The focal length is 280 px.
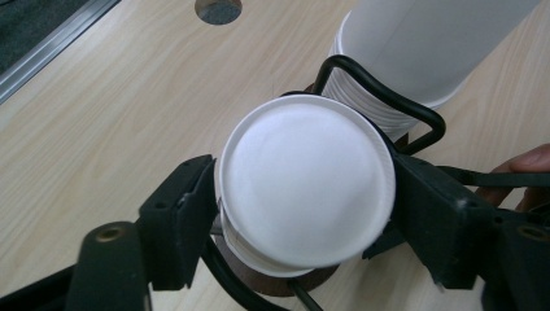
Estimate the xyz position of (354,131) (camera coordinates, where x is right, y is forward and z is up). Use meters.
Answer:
(0.024, 0.085, 0.007)

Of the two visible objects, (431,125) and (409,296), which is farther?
(409,296)

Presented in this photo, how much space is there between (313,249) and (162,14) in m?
0.303

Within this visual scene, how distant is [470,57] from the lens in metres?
0.120

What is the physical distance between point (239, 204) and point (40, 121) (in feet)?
0.857

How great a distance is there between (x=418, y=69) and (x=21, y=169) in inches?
11.79

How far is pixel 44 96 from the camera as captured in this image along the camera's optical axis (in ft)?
0.829

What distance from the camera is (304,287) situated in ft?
0.682

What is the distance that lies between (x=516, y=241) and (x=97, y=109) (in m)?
0.293

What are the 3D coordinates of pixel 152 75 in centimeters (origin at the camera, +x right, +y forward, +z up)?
(-11.7, 26.7, 7.6)

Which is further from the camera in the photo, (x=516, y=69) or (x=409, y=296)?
(x=516, y=69)

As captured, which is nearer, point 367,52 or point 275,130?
point 275,130

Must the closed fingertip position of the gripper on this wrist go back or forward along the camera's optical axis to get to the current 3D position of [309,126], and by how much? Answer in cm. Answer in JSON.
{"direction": "back", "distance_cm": 2.7}

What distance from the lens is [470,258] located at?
0.068 meters

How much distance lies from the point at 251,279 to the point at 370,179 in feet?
0.517

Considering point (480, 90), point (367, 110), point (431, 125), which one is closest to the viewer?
point (431, 125)

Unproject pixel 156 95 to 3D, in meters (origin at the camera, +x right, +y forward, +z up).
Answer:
(-0.111, 0.261, 0.056)

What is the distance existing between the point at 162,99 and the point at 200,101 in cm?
3.5

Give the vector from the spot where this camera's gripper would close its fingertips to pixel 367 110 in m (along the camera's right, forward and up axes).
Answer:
(0.043, 0.046, 0.033)

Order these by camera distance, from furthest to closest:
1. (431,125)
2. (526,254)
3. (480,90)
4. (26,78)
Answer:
(480,90) > (26,78) > (431,125) > (526,254)

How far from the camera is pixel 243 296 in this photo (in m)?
0.096

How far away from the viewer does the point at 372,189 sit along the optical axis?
0.263 ft

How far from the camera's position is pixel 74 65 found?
0.265m

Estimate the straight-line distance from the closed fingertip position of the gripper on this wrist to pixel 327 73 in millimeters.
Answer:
67

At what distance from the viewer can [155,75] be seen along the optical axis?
0.878ft

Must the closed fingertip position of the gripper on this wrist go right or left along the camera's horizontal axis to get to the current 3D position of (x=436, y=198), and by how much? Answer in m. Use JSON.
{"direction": "right", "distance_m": 0.032}

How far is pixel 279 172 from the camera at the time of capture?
0.081 meters
